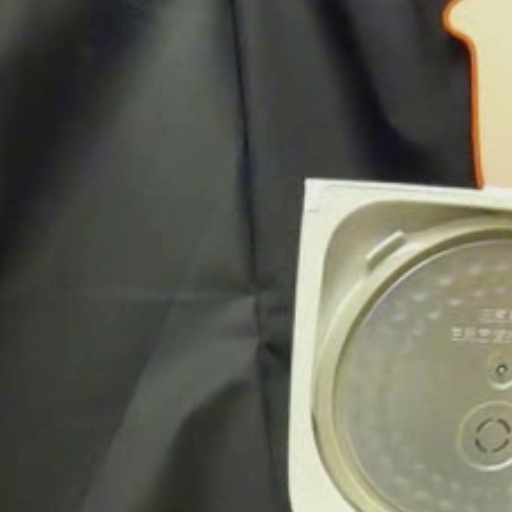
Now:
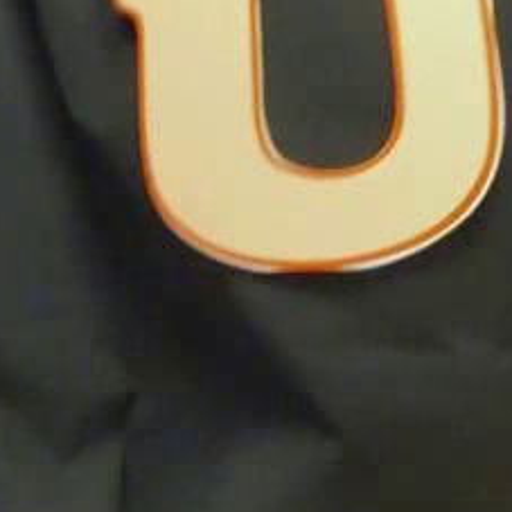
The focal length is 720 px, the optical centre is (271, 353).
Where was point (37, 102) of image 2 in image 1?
[354, 112]
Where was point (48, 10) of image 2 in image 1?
[363, 29]
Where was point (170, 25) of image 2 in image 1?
[501, 53]
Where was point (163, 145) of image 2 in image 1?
[496, 157]
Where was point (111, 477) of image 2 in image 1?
hidden
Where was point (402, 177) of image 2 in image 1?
out of view
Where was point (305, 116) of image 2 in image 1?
out of view
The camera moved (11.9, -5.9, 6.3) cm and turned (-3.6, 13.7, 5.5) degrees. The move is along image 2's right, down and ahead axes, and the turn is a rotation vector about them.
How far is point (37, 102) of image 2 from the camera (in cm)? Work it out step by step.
In image 1: (354, 112)
Lens distortion: too large to triangulate
Estimated depth ≈ 66.4 cm
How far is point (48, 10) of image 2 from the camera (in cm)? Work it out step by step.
In image 1: (363, 29)
Lens distortion: too large to triangulate
Estimated depth ≈ 62.9 cm
